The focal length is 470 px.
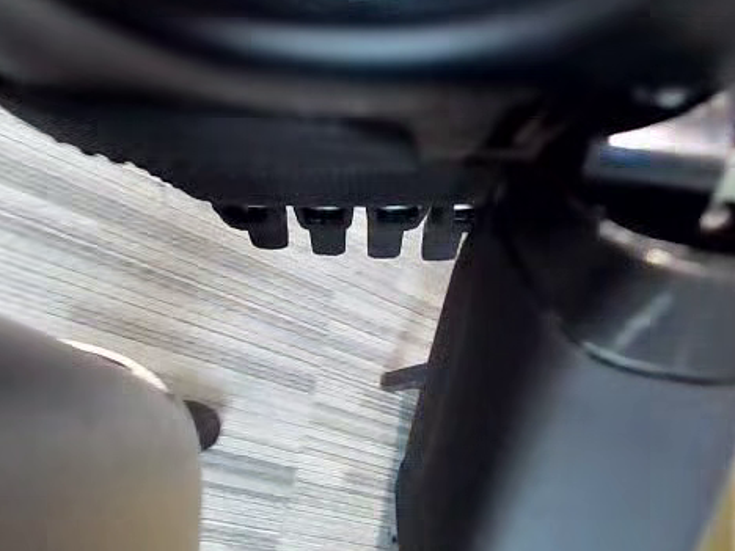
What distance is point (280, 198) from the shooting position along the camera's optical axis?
69mm

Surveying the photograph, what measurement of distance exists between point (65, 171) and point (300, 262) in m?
0.284

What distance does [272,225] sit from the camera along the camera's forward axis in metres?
0.100

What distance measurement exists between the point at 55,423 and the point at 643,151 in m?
0.150

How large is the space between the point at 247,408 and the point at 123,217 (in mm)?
267

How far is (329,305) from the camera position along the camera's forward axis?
2.126ft

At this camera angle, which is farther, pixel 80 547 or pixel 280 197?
pixel 80 547

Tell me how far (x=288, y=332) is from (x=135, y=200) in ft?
0.782

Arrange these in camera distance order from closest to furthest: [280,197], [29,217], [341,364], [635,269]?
[635,269] < [280,197] < [29,217] < [341,364]

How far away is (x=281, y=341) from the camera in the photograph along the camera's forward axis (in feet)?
1.984

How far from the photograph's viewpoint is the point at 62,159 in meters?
0.534

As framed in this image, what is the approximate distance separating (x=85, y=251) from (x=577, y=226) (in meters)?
0.581

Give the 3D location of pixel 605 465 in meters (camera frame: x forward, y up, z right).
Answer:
(0.046, -0.019, 0.024)

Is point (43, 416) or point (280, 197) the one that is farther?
point (43, 416)

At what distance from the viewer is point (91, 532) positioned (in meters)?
0.126

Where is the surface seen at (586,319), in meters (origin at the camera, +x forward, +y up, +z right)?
(0.044, -0.004, 0.020)

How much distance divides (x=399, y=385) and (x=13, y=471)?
54.4 cm

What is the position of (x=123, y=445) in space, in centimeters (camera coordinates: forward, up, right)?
(15.0, -5.6, -8.1)

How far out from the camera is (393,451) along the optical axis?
0.640 meters

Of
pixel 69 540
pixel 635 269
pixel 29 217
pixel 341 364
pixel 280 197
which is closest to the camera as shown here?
pixel 635 269

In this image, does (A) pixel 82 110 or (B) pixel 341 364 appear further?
(B) pixel 341 364

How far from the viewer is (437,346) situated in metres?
0.073

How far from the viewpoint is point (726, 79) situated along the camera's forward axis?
0.149 feet
